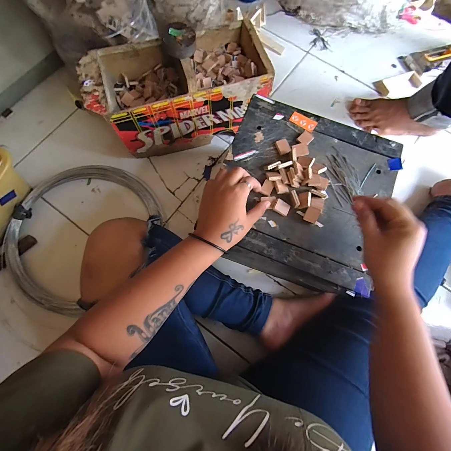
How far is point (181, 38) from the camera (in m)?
0.425
